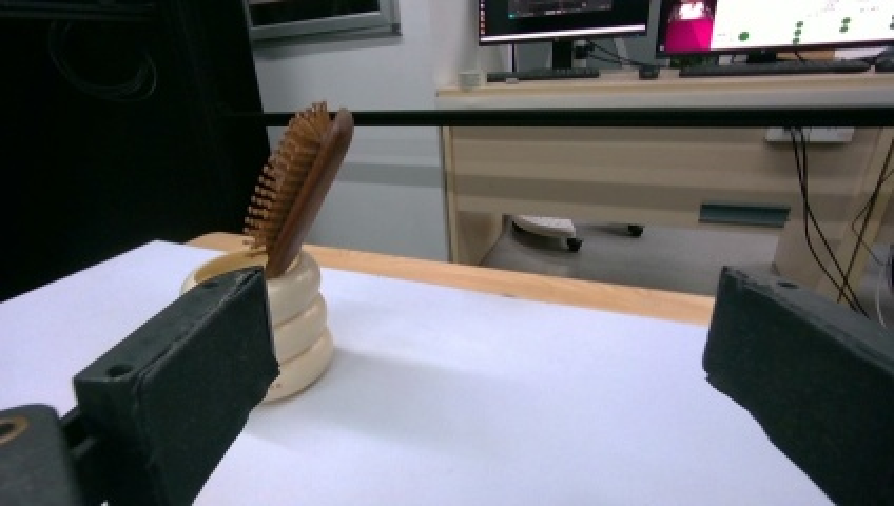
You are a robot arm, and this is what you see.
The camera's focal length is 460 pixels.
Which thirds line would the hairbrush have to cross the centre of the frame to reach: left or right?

right

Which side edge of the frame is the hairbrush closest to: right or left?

left

